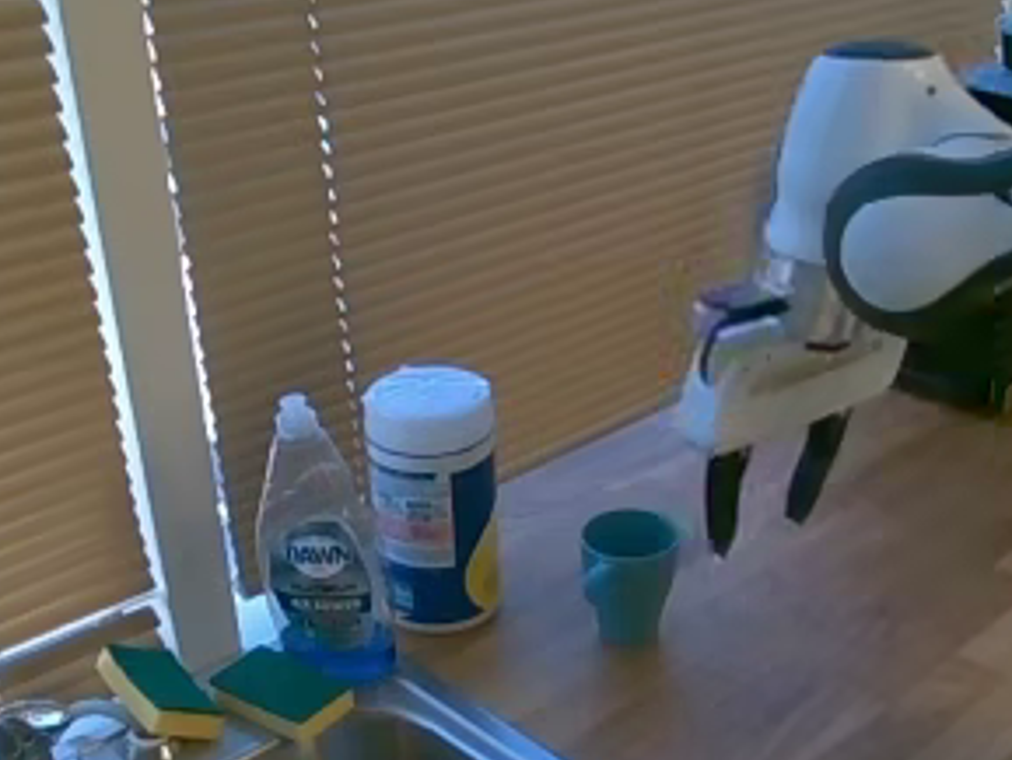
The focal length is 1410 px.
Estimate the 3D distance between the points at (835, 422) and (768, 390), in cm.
10.8
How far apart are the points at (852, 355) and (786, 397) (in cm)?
6.9
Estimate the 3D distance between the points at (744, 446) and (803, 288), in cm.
11.7
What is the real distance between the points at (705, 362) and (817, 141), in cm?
14.9
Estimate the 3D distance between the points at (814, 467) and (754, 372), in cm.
14.7
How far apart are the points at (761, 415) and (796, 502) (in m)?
0.139
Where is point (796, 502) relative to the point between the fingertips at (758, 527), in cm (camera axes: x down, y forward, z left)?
-1.9, 1.8, -3.2
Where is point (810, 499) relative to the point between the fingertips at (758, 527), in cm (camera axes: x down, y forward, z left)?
-2.1, 0.9, -4.0
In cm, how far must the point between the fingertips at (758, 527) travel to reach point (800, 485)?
4.7
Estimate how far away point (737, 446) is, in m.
0.949
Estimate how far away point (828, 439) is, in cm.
102.0
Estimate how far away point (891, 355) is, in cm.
100.4
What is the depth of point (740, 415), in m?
0.920
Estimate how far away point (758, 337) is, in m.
0.897
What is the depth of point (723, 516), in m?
0.987
